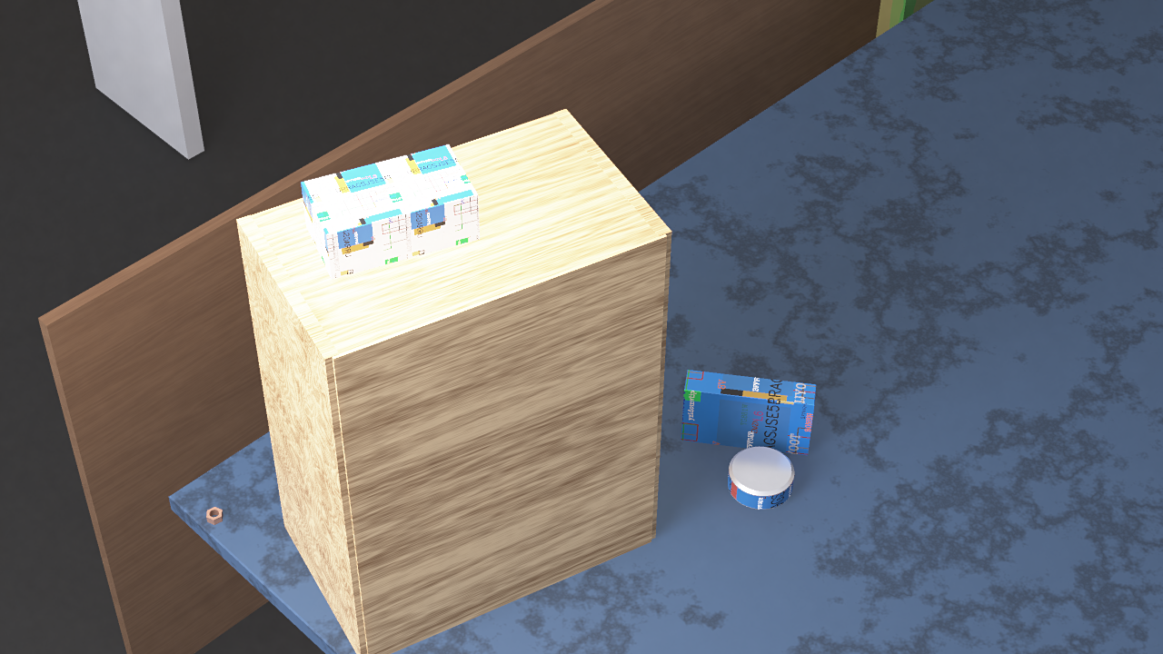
**Question:** Farther one, the nut located at (214, 512) or the box located at (391, 211)?
**Answer:** nut

**Question:** Tell me how far into the scene the can located at (760, 478) sits, measured from the camera. (Unit: m) Leave out the unit.
**Answer:** 2.52

**Question:** What depth does the camera see the spot at pixel (465, 619) at? (Unit: m) Leave out the unit.
**Answer:** 2.40

